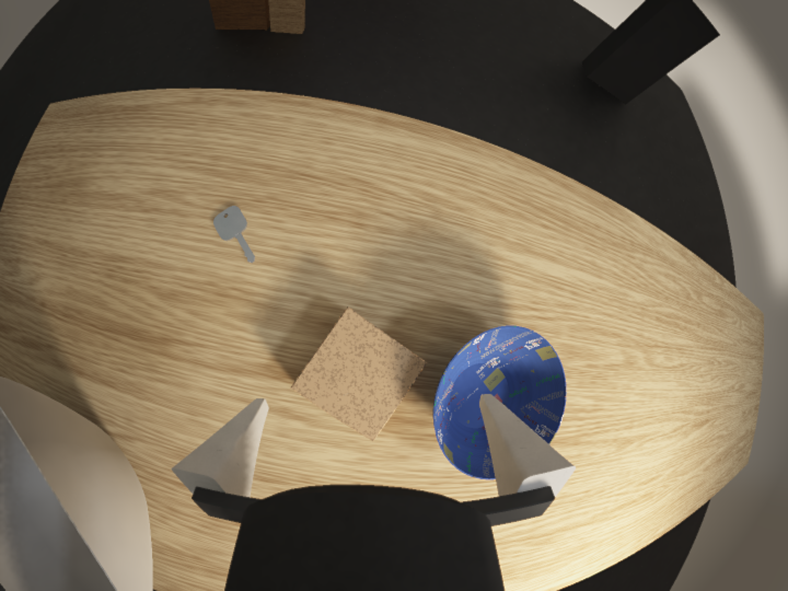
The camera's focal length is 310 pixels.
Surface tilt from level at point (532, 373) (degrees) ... 54 deg
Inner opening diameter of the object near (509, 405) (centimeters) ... 12cm
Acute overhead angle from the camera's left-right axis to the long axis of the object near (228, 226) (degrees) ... 54 deg
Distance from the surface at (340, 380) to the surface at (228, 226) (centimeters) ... 16cm
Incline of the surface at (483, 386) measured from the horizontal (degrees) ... 0 deg
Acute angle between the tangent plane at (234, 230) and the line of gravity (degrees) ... 88 deg
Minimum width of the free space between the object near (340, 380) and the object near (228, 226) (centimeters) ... 8cm
